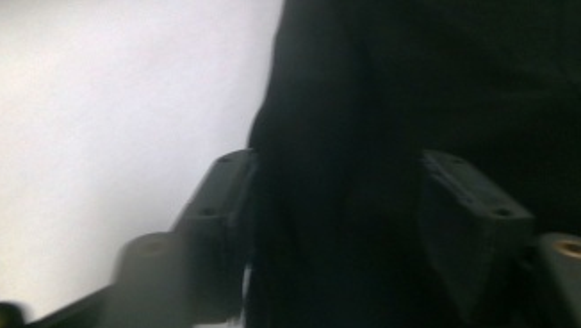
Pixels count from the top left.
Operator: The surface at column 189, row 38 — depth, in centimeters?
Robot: 20.3
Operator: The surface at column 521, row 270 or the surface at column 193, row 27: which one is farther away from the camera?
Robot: surface at column 193, row 27
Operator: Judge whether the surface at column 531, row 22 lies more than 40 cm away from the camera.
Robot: No
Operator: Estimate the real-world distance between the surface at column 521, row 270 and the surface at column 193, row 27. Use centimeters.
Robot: 19.1
